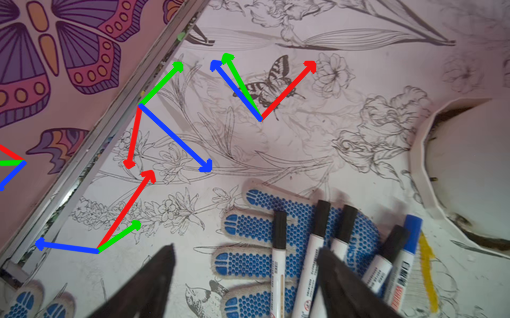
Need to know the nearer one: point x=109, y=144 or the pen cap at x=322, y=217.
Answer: pen cap at x=322, y=217
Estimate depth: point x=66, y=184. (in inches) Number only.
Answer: 9.5
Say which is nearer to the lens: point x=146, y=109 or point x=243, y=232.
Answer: point x=243, y=232
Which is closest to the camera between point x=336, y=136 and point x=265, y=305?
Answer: point x=265, y=305
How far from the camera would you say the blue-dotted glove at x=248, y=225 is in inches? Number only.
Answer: 7.7
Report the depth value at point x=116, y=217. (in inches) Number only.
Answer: 8.0
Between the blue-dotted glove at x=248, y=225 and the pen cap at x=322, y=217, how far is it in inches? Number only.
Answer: 3.0
